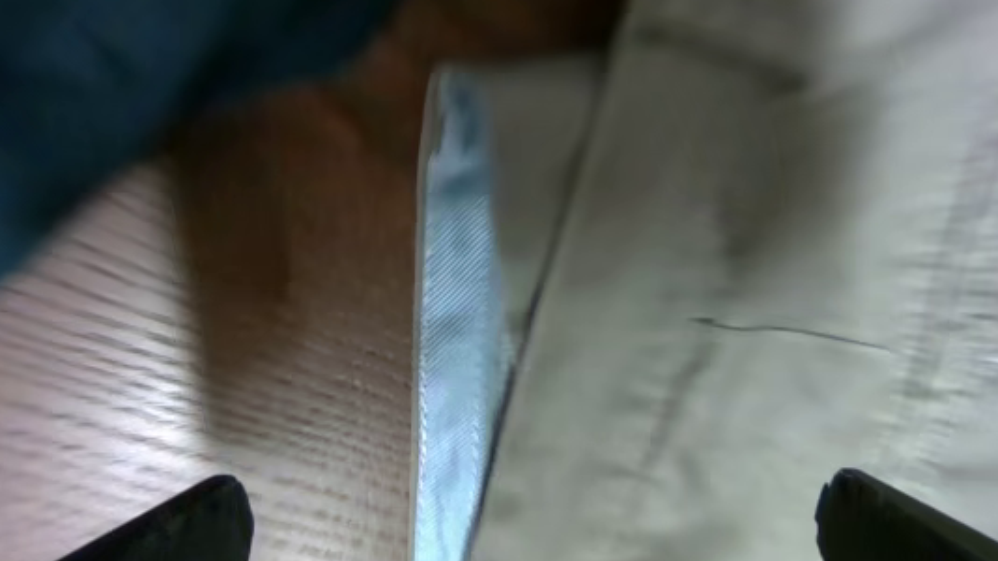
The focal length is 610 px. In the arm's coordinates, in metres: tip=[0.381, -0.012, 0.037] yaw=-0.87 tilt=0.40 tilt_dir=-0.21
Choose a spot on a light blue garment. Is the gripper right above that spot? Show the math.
Light blue garment: at (466, 358)
Going straight down, the gripper lands at: (465, 393)
Offset right in the picture ~ -0.001 m
Offset up in the picture ~ 0.008 m
Picture right, in the arm's axes = (cos(yaw), sin(yaw)) = (cos(-0.87), sin(-0.87)) = (0.645, -0.764)
Picture up, in the arm's axes = (-sin(yaw), cos(yaw)) = (0.764, 0.645)
Move = offset right * picture right + offset up * picture up = -0.001 * (0.645, -0.764) + 0.008 * (0.764, 0.645) = (0.005, 0.006) m
Goal = tip + move = (0.381, -0.012) + (0.005, 0.006) = (0.386, -0.006) m
Length of the move = sqrt(0.005**2 + 0.006**2) = 0.008 m
Lined up (within 0.02 m)? 0.008 < 0.02, so yes
